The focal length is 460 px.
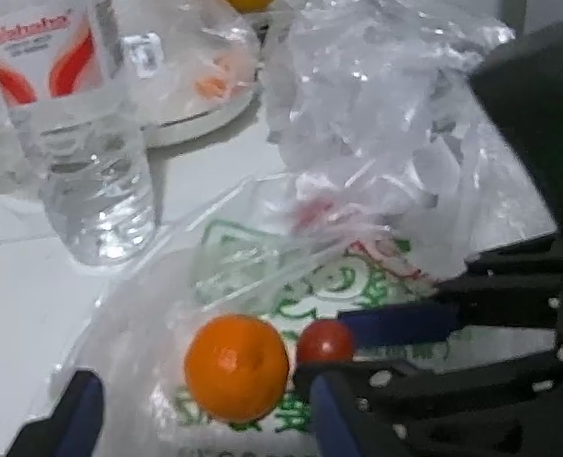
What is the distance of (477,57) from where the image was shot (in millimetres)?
215

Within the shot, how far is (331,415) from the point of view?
0.335ft

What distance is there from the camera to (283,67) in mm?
245

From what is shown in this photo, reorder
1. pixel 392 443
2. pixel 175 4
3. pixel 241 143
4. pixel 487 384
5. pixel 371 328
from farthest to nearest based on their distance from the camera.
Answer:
pixel 241 143
pixel 175 4
pixel 371 328
pixel 487 384
pixel 392 443

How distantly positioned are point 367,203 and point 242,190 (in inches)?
2.36

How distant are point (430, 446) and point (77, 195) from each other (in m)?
0.204

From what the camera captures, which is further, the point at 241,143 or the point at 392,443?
the point at 241,143

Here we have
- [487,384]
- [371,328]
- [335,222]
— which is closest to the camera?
[487,384]

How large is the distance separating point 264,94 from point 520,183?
0.673 ft

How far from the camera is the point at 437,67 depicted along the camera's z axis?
0.223 m

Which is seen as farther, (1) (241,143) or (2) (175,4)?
(1) (241,143)

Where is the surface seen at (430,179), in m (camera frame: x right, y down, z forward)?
(0.074, -0.025, 0.215)

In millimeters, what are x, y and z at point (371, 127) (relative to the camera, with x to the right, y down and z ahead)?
(48, -53, 231)

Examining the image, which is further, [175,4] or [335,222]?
[175,4]

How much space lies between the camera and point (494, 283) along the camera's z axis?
0.523 feet

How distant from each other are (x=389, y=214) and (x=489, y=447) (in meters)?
0.138

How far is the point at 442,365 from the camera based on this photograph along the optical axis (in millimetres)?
207

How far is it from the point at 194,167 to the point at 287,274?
0.486 feet

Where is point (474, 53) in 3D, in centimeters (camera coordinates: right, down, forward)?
(10.5, -9.3, 21.5)

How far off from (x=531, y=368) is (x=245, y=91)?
29.7 centimetres

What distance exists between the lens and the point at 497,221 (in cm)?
25.9

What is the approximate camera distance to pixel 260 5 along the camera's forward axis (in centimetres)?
46.2

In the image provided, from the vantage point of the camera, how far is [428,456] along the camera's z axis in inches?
3.96
